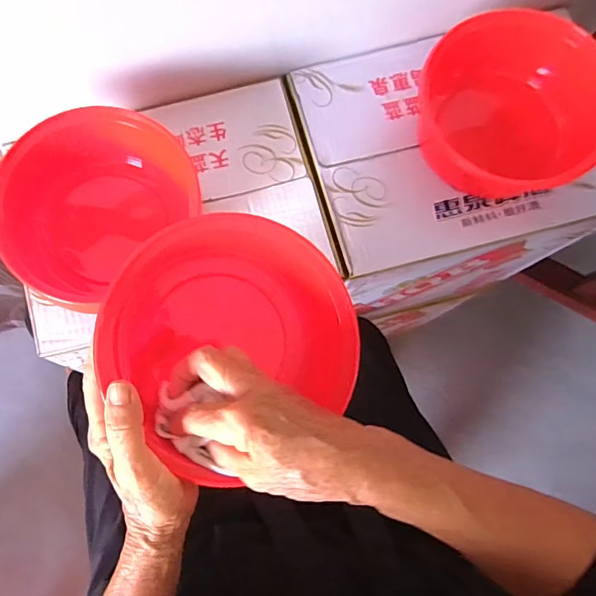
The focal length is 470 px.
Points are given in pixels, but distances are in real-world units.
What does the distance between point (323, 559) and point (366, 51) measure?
48.8cm

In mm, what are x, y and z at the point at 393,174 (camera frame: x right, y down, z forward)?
(84, -115, 497)

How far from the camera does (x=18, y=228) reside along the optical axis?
37.7cm

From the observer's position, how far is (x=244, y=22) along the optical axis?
508mm

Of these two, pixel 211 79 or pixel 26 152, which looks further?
pixel 211 79

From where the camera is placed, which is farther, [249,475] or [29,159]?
[29,159]

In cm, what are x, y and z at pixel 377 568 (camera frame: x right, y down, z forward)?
(5.9, 21.2, 35.6)

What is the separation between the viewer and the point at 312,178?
0.483 meters

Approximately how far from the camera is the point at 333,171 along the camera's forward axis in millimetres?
487

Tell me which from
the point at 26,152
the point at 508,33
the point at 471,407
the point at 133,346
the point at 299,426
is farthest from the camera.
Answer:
the point at 471,407

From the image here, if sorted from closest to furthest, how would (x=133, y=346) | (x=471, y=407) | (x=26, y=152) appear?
(x=133, y=346), (x=26, y=152), (x=471, y=407)

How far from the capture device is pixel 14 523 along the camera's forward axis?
831mm

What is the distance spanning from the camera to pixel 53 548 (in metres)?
0.825

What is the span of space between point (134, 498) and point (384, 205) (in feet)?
1.161

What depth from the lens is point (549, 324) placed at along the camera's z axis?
1049mm

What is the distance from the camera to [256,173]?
48.2 cm

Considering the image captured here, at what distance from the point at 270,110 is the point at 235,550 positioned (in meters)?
0.423

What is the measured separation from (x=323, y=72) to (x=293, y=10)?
63mm

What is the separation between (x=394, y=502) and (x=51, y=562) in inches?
35.54

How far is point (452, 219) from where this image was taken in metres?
0.492

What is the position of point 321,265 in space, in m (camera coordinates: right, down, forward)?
(0.011, -0.019, 0.317)

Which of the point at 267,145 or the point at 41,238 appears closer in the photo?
the point at 41,238

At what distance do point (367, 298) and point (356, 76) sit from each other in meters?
0.245
